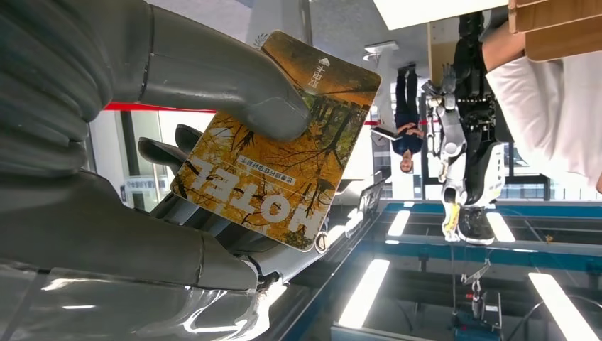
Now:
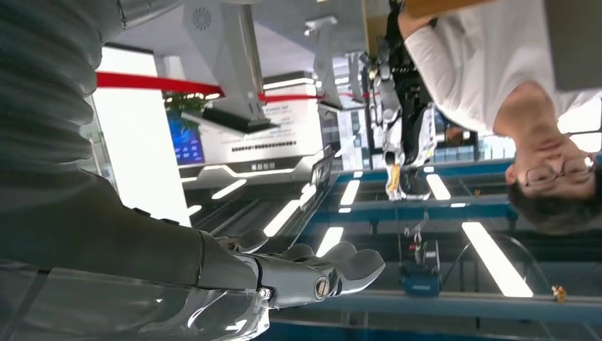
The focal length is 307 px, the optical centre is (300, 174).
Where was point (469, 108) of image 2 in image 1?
[566, 158]
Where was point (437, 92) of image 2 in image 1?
[525, 137]
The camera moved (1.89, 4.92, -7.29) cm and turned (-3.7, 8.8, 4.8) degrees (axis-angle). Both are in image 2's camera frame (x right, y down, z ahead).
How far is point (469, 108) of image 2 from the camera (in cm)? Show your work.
In image 1: (566, 158)
Lens distortion: small
With the camera's turn undone = (566, 158) rotated by (3.7, -8.8, -4.8) degrees = (491, 123)
Disparity in x = 491 - 469 = 22 px
Pixels from centre = 491 - 300 = 191 px
Depth = (focal length * move right - pixels from centre * move ahead) / disparity = (307 * 1.89 - 191 * (-7.29)) / 22 = (580.23 - (-1392.39)) / 22 = 1972.62 / 22 = 89.7 cm
